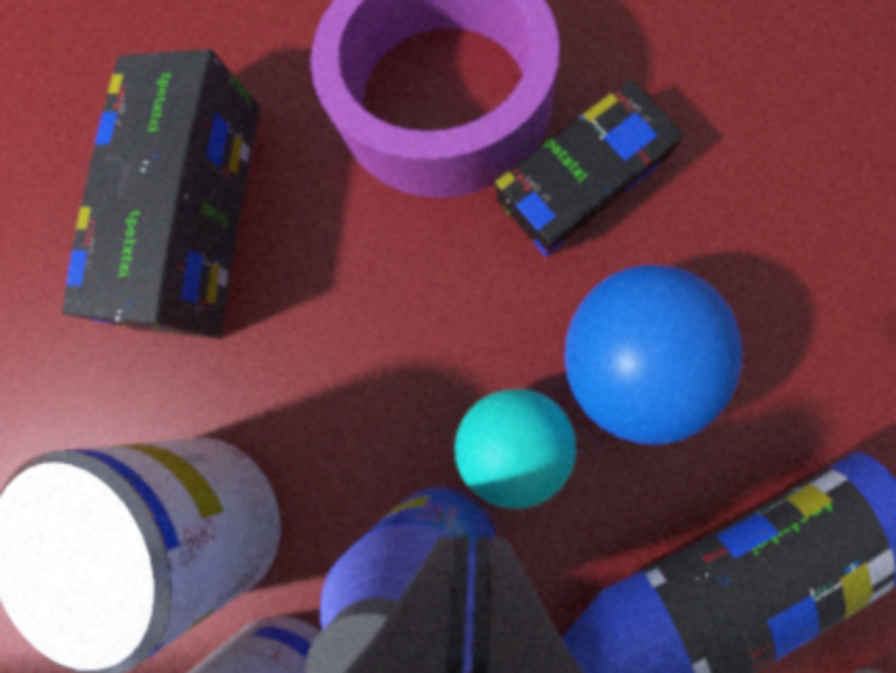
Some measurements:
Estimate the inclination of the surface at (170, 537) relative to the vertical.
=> 2 degrees
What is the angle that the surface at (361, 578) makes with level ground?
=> 69 degrees
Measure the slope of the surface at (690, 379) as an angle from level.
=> 22 degrees
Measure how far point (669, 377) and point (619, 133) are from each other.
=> 11 centimeters
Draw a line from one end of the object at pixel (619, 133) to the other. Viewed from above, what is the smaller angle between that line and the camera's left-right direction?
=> 39 degrees
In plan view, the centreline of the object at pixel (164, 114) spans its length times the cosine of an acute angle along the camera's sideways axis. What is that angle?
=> 83 degrees
